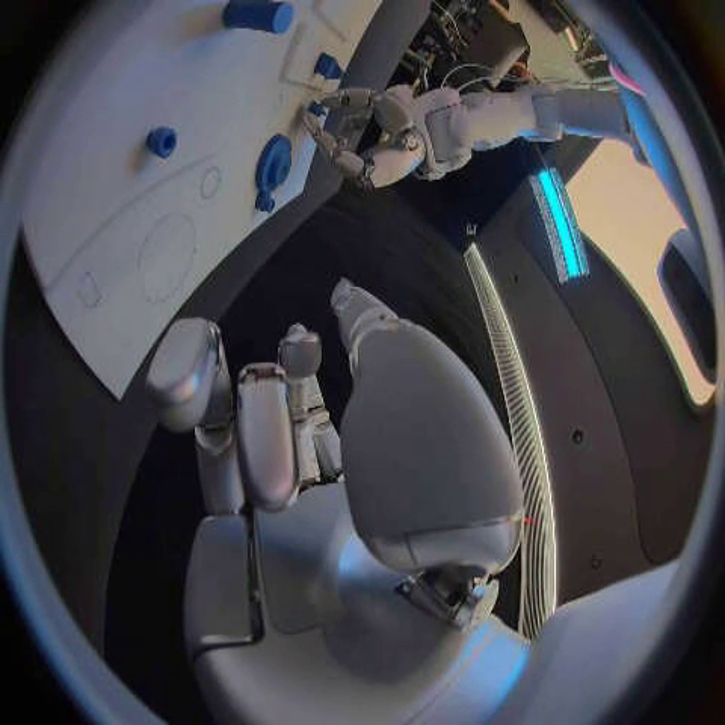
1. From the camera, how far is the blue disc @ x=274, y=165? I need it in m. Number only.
0.18
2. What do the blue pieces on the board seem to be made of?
They look like they are made of plastic.
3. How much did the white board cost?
Can't tell from the photo.
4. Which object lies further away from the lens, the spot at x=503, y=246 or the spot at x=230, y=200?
spot at x=503, y=246
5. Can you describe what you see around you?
A grey robotic hand fills the foreground, and another robotic hand and arm reach in from the upper right. At the upper left is a white board with several blue pieces on it and some outlines drawn on its surface. On the right are dark panels, a ribbed strip and a glowing blue light.
